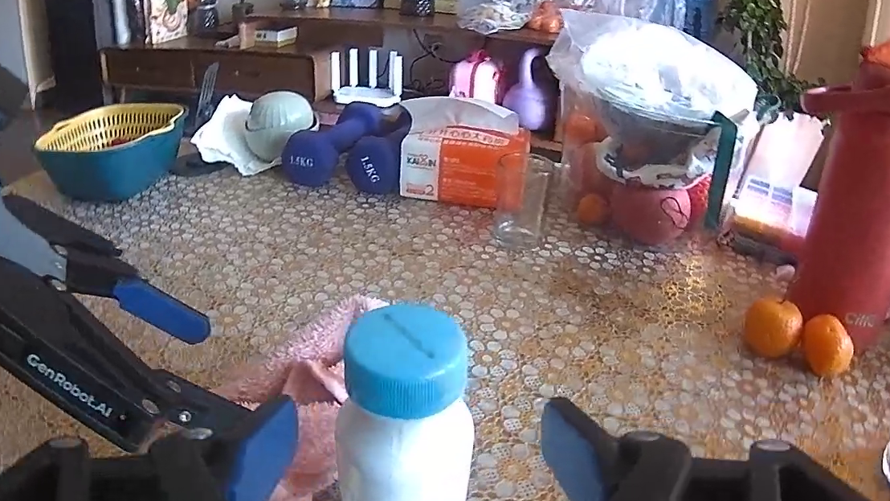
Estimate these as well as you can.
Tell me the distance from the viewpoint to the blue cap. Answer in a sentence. From the lens, the blue cap is about 0.153 meters away.
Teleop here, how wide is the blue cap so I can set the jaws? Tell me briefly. The blue cap is approximately 0.032 meters in width.
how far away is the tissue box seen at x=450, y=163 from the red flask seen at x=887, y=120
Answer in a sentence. distance from the red flask seen at x=887, y=120 to the tissue box seen at x=450, y=163 is roughly 0.421 meters
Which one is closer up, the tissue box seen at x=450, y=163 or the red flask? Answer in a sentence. Between the tissue box seen at x=450, y=163 and the red flask, the one closer to the camera is the red flask.
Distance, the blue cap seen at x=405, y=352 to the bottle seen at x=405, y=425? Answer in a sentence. The distance from the blue cap seen at x=405, y=352 to the bottle seen at x=405, y=425 is 0.020 meters.
